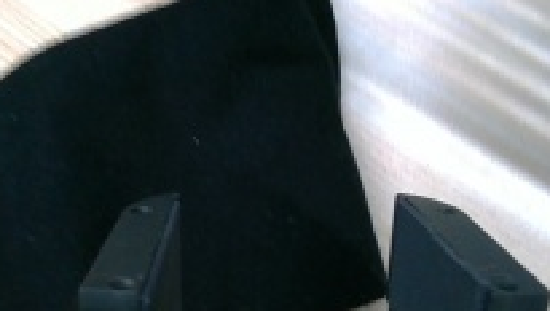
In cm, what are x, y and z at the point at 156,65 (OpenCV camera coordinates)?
(-3.2, -2.4, 15.8)

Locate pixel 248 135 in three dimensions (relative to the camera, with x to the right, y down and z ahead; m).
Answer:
(-0.007, -0.005, 0.148)

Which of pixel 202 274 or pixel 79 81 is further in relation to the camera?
pixel 79 81

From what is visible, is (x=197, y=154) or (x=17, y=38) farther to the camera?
(x=17, y=38)

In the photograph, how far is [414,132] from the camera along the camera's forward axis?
15.1 centimetres

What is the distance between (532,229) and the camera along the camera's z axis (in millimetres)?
141

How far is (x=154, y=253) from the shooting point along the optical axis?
7.9 centimetres

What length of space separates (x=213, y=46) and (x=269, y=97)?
0.068 ft

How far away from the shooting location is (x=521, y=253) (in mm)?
140

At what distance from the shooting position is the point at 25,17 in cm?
18.0

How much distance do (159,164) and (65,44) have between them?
0.154ft

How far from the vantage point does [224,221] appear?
0.467 ft

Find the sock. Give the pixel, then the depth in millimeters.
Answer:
(114, 194), 151 millimeters

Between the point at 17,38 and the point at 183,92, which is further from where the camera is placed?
the point at 17,38

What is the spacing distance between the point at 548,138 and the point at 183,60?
0.307ft

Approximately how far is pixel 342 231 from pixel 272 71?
0.152 feet

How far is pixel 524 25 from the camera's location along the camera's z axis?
153 millimetres

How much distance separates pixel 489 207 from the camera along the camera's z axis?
14.4 centimetres
